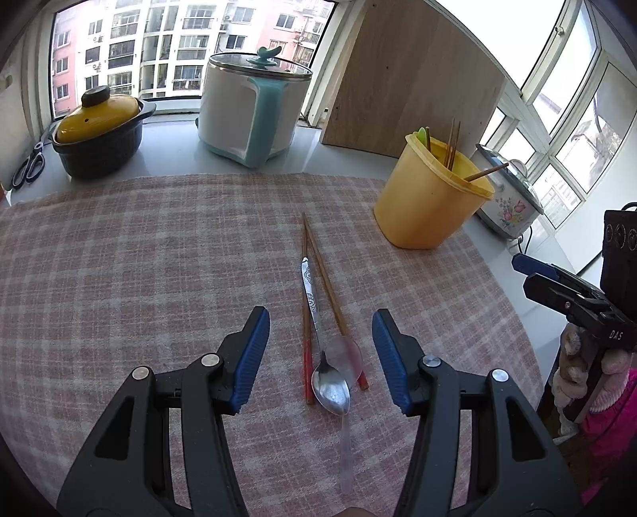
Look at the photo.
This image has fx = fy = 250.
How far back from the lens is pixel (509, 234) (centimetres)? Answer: 50 cm
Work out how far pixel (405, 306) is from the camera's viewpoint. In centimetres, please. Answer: 28 cm
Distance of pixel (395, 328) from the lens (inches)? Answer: 4 in
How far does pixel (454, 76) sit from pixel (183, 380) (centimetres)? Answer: 71 cm
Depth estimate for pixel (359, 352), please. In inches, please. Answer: 9 in
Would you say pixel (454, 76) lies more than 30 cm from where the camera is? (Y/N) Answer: Y
